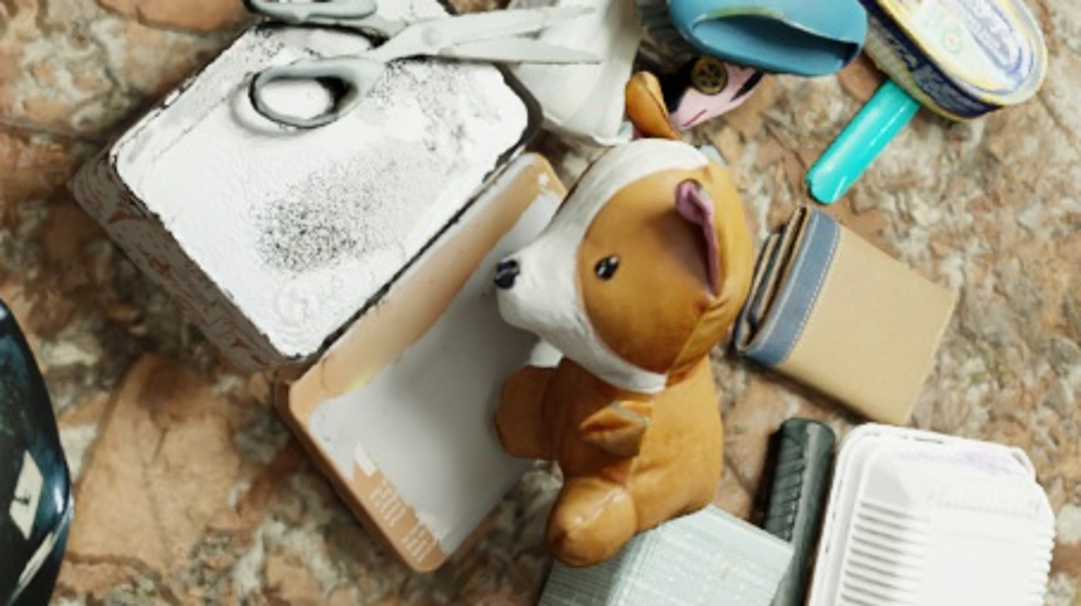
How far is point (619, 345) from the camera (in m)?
0.921
